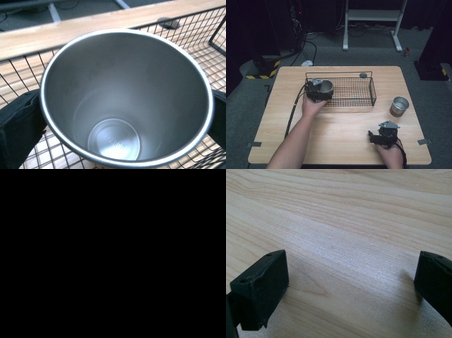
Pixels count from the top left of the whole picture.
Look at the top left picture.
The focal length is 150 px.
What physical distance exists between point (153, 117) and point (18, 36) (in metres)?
0.272

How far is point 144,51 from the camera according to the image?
0.111 metres

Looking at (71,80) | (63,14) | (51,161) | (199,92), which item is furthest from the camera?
(63,14)

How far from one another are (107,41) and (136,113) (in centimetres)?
7.6

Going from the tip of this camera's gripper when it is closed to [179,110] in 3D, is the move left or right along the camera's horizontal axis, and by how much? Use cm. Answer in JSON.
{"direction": "right", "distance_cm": 3.5}

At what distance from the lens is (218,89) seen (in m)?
0.226

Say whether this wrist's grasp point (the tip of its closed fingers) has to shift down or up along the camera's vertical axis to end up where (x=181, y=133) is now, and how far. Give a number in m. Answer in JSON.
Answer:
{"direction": "down", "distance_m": 0.019}

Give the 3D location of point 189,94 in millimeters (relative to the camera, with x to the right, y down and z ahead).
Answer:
(44, 6, 90)

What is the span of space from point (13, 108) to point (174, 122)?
0.089m

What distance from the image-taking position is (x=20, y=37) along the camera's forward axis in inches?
10.50

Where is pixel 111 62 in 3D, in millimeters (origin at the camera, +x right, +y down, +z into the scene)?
(-1, -18, 122)

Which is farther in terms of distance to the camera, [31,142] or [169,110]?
[169,110]

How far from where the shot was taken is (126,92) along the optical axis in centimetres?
14.2

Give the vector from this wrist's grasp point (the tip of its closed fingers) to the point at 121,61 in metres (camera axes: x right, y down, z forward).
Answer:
(0.000, -0.025, 0.008)

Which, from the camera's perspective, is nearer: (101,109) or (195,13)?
(101,109)

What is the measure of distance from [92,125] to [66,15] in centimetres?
154.4

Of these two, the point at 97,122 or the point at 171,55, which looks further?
the point at 97,122

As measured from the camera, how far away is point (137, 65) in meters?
0.120

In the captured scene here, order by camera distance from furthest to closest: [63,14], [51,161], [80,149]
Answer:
[63,14] > [51,161] > [80,149]

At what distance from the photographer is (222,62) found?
0.874 ft

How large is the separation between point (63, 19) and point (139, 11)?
125.4 centimetres

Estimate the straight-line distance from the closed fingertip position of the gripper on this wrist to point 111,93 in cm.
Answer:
3.2

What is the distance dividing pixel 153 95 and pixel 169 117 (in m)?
0.023

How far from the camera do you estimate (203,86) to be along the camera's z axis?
0.076 metres

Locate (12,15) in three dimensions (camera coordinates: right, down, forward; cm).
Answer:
(-97.6, -66.8, 143.3)

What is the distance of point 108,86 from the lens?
0.138 m

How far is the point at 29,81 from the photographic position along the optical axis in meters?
0.210
